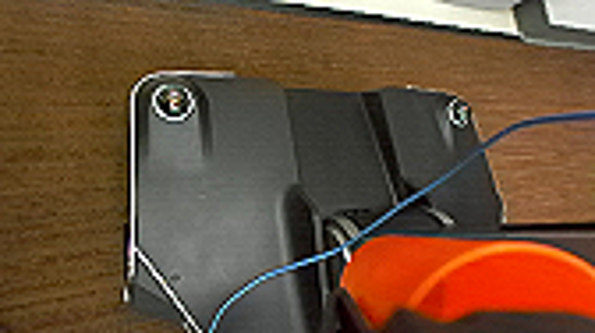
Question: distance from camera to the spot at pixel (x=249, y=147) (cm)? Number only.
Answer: 47.6

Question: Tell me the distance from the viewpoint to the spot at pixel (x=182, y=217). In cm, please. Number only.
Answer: 41.7

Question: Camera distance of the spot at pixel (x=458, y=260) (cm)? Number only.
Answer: 14.0

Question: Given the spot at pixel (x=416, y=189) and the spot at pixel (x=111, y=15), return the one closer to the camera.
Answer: spot at pixel (x=416, y=189)

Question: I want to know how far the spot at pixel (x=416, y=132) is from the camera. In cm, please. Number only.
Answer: 60.8

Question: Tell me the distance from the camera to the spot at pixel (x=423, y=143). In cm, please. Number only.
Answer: 60.5

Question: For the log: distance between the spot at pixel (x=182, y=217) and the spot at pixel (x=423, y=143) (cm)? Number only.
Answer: 44.3

